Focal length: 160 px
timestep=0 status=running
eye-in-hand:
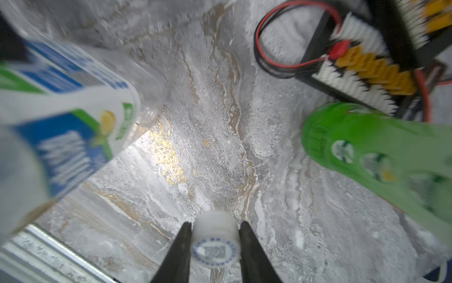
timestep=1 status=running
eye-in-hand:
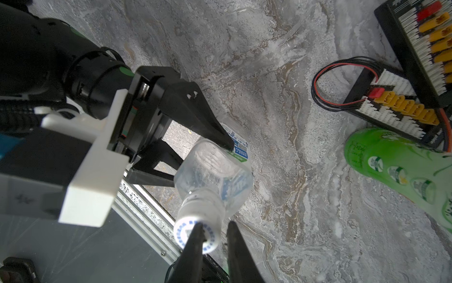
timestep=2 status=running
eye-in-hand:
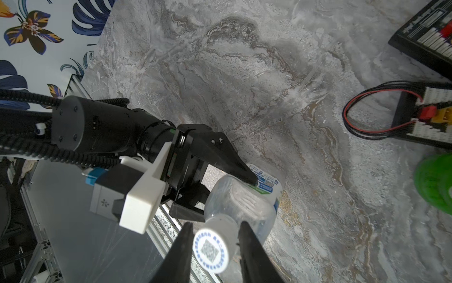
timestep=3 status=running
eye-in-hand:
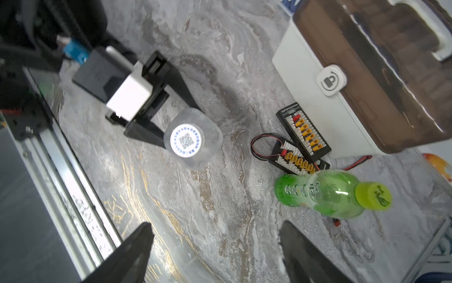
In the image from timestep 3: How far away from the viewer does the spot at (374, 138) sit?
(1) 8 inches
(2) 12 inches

(2)

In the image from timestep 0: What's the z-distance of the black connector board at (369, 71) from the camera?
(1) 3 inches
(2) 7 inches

(2)

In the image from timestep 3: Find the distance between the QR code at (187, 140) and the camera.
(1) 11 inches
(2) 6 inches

(2)

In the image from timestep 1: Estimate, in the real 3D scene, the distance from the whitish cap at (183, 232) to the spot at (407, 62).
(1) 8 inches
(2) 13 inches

(2)

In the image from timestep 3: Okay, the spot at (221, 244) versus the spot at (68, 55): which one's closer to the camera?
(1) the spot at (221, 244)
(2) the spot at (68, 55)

(2)

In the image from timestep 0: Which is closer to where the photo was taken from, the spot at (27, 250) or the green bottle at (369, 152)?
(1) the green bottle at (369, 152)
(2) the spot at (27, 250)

(1)

